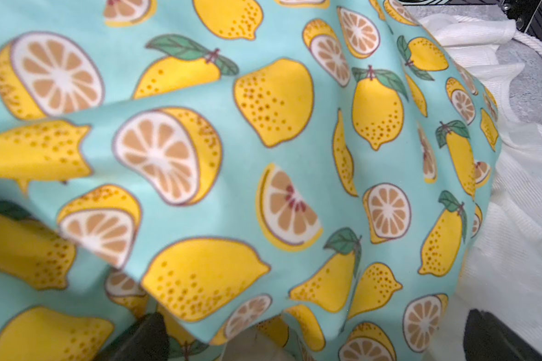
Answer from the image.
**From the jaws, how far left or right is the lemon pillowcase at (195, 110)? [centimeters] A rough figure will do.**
left: 3 cm

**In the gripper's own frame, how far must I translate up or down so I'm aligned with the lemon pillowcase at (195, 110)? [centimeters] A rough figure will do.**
up: 6 cm

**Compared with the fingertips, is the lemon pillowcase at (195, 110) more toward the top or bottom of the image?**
top

